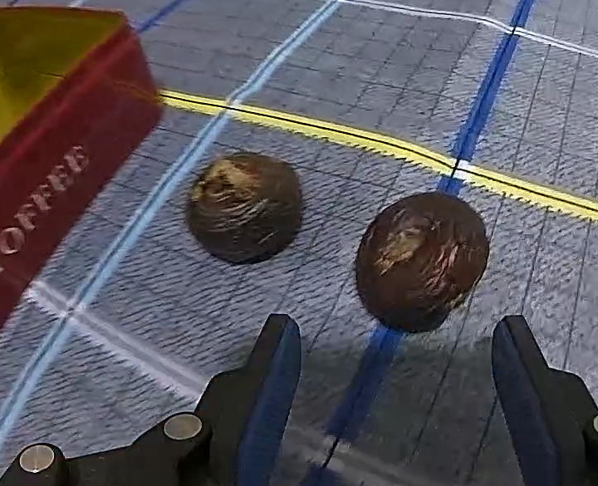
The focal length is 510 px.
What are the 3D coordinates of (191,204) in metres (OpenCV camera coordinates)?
(-0.036, -0.012, 0.165)

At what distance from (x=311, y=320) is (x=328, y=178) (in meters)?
0.058

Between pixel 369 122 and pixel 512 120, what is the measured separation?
0.193 ft

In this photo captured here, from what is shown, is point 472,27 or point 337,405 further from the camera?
point 472,27

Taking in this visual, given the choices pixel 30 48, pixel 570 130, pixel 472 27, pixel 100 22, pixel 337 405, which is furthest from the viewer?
pixel 30 48

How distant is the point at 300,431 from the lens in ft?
0.438

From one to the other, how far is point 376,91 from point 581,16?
136 millimetres

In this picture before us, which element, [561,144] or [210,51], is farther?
[210,51]

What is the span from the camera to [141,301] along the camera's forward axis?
0.168 meters

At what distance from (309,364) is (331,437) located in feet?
0.075

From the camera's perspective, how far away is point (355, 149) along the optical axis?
0.629 feet

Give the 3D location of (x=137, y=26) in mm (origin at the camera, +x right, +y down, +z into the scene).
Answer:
(-105, -130, 287)

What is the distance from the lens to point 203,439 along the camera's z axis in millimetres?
79

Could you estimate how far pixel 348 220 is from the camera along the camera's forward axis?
172 mm

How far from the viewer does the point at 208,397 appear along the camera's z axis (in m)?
0.091

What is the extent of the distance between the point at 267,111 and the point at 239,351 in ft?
0.356

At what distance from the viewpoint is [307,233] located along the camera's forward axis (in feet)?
0.567

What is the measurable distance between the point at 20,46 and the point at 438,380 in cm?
28.3

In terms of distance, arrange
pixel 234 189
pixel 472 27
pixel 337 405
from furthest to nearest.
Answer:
pixel 472 27, pixel 234 189, pixel 337 405

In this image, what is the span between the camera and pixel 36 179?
0.170 m

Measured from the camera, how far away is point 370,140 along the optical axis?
19.3 cm

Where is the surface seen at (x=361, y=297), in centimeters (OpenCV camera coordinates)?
(1.8, 1.6, 14.5)

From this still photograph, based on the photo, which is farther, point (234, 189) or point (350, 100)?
point (350, 100)
